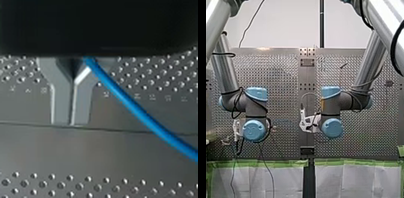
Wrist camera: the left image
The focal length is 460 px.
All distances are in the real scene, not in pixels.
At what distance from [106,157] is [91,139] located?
0.095ft

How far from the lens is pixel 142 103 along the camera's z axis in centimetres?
59.5

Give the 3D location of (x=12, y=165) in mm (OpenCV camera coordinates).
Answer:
(-95, 74, 503)

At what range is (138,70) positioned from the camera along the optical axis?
63.1cm

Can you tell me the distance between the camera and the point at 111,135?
21.83 inches

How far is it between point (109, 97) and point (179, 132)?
9.4 cm

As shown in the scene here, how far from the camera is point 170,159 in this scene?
547mm

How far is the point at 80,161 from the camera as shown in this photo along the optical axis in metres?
0.523

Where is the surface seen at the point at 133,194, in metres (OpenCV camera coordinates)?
(0.037, 0.103, 0.509)

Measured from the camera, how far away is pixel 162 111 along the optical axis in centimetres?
59.3

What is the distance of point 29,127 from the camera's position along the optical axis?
53.9cm

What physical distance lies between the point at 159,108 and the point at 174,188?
112mm

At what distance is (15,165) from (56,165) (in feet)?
0.150

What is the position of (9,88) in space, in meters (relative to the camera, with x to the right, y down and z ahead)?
(-0.112, -0.013, 0.572)

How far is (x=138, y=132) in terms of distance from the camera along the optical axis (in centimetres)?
56.5

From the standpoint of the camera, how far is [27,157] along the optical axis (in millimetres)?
513
